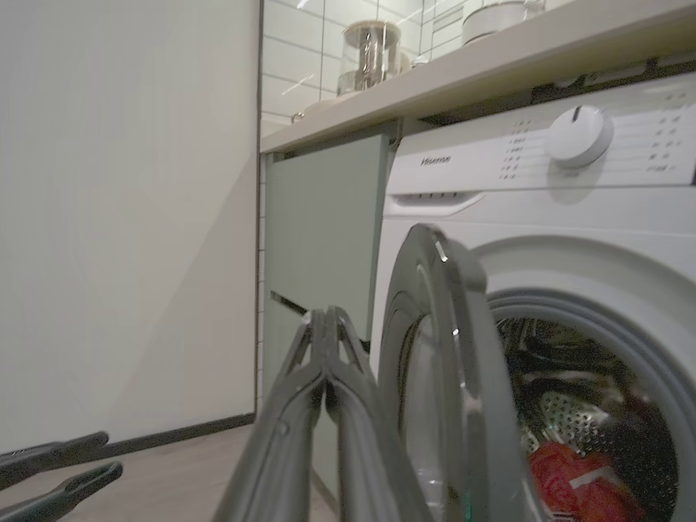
So which is further, the spot at (x=190, y=254) or the spot at (x=623, y=142)?
The spot at (x=190, y=254) sits farther back.
How much distance separates the camera from the spot at (x=496, y=267)?
The spot at (x=496, y=267) sits about 45.3 cm away.
Does the white wall at (x=55, y=203) lie beyond 40 cm of the camera? Answer "None" if you can't see it.
Yes
